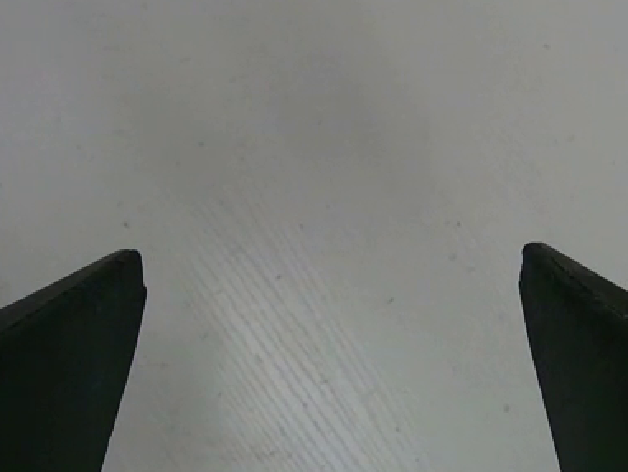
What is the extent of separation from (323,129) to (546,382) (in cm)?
23.4

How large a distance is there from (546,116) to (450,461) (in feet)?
0.687

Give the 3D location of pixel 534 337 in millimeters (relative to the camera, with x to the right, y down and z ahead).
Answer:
(47, 21, 138)

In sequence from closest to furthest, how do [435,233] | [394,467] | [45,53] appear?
[45,53] < [394,467] < [435,233]

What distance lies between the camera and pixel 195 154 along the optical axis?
1.054ft

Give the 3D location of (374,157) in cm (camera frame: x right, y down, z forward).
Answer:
(3.3, -4.3, 35.1)

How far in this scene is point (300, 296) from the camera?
32.6cm

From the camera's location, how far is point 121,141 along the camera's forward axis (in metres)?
0.312

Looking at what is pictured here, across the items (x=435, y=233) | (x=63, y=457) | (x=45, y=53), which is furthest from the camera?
(x=435, y=233)

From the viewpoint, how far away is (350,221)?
0.341m

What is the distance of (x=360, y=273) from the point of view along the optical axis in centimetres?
33.8

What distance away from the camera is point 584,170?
394mm

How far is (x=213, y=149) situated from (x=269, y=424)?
0.134m

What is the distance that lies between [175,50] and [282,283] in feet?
0.422

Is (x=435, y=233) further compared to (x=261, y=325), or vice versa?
(x=435, y=233)

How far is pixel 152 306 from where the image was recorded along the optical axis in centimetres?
30.5

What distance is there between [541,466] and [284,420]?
14.6 centimetres

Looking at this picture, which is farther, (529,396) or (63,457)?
(529,396)

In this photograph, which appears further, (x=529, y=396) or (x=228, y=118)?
(x=529, y=396)

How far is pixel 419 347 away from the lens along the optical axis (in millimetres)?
341

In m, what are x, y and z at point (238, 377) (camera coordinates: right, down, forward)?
(-0.035, 0.065, 0.312)

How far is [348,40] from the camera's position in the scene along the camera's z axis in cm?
35.7

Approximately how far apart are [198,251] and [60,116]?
9.0cm
